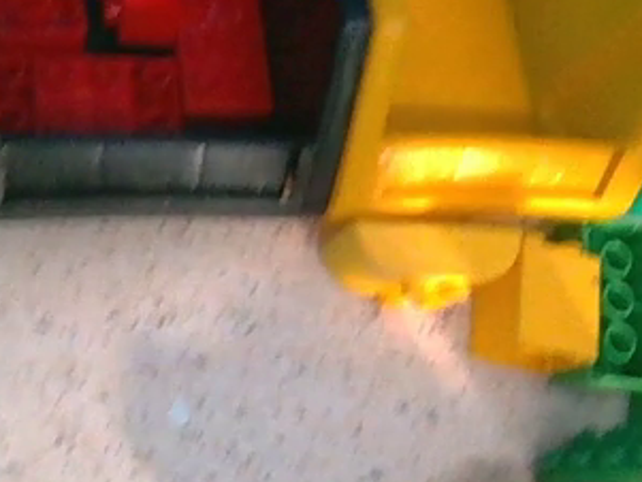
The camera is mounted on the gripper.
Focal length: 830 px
### what is the distance from camera to the yellow bin @ (527, 11) minus the distance to the spot at (282, 92)
A) 1.4in
B) 0.7in
C) 6.7in
D) 3.1in
D

### what is the distance from camera to the spot at (257, 248) minus the distance to the spot at (82, 193)
A) 2.1in
B) 1.2in
A

### how far away is the yellow bin @ (527, 11) from the spot at (82, 193)
A) 19.3in
B) 8.3in
C) 12.6in
B

### From the spot at (282, 92), how far is the spot at (188, 79)?
A) 2.6in
B) 0.6in
C) 1.3in
D) 5.5in
C

### Estimate the real-world distance between the spot at (303, 342) and the spot at (267, 320). Measure in inches.
0.6in

### Give me the range from the camera to the spot at (267, 320).
A) 36.5in
B) 11.5in
C) 20.5in
B

